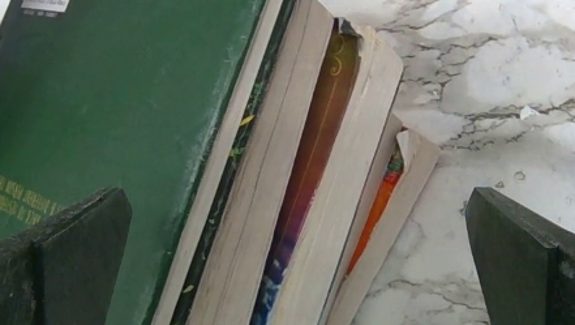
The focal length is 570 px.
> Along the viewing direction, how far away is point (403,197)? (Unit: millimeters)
307 millimeters
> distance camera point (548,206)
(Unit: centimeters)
30.1 centimeters
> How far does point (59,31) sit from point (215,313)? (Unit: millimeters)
125 millimeters
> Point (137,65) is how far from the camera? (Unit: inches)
7.5 inches
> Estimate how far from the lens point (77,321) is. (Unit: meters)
0.121 meters
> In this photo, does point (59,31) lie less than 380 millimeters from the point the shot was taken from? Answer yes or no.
Yes
